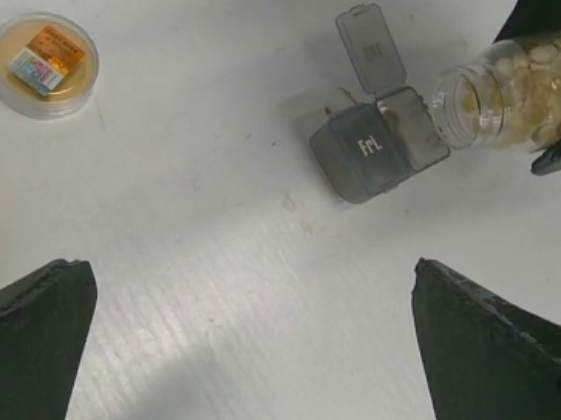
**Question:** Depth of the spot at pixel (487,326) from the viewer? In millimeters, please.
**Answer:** Close to 103 mm.

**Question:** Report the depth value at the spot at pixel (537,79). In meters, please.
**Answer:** 0.251 m from the camera.

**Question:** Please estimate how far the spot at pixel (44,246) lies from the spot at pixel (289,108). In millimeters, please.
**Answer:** 125 mm or so.

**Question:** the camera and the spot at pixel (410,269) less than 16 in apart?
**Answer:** yes

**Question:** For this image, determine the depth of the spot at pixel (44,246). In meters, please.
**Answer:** 0.216 m, roughly.

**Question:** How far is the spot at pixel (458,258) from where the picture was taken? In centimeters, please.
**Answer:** The camera is 29.5 cm from the spot at pixel (458,258).

